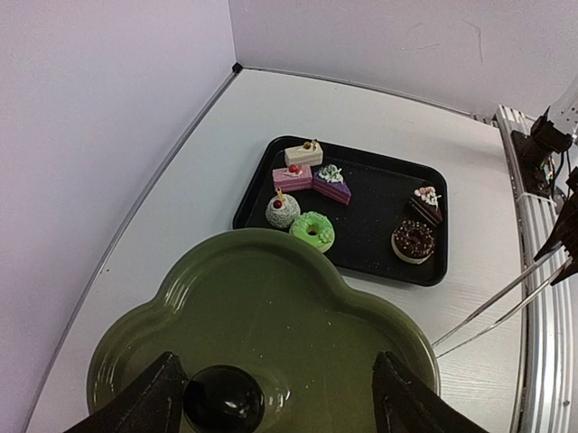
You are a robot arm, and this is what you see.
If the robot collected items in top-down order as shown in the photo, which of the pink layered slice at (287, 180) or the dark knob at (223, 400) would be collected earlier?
The pink layered slice

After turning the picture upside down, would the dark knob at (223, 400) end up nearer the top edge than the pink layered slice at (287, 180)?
Yes

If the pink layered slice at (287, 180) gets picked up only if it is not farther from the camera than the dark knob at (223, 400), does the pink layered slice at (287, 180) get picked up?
No

